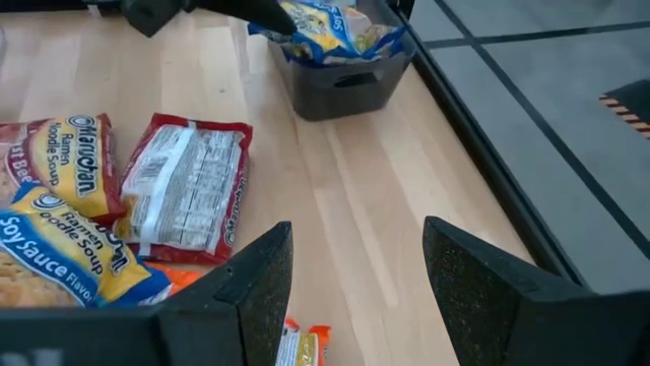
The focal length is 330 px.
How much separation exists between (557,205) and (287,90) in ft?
4.76

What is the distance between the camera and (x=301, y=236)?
1.014 feet

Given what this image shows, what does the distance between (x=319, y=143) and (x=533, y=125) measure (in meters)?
1.67

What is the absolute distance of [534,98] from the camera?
1759mm

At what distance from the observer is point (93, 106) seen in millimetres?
368

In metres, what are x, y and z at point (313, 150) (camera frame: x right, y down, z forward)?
(-0.013, -0.033, 0.366)

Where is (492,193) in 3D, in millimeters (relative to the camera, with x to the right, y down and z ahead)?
(182, 14, 357)

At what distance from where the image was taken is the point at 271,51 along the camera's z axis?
0.44m

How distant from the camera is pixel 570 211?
4.537 ft

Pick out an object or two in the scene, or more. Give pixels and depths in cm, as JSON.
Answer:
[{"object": "red packet", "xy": [188, 188], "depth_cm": 29.0}, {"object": "small dark bin", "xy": [340, 75], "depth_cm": 33.6}]

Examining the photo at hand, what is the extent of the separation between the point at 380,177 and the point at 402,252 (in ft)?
0.28

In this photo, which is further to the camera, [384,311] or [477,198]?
[477,198]

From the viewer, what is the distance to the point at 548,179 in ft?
4.81

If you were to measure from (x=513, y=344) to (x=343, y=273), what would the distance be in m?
0.24

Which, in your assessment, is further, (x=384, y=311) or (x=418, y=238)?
(x=418, y=238)

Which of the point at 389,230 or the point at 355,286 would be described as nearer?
the point at 355,286

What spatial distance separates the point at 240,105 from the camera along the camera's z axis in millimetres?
392

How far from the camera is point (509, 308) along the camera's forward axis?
0.209 feet
